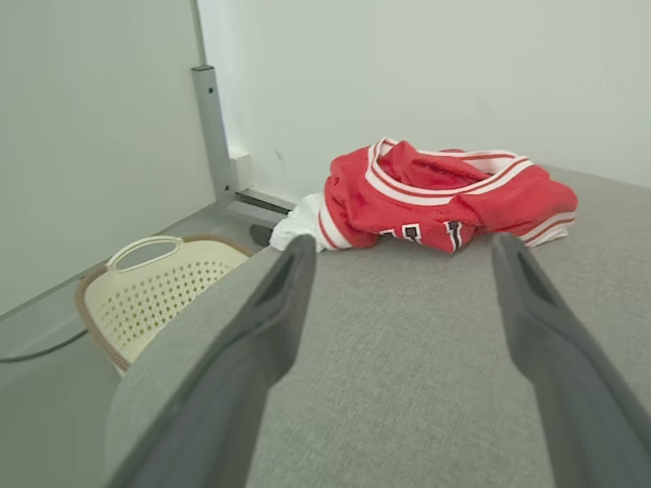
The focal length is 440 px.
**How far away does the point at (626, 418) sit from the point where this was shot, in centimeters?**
5.7 centimeters.

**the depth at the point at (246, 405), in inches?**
2.9 inches.

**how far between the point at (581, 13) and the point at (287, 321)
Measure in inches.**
26.7 inches.

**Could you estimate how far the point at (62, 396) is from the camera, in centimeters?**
68.8 centimeters.

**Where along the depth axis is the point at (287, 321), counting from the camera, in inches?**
3.4 inches.

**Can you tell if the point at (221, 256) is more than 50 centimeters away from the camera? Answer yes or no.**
Yes.

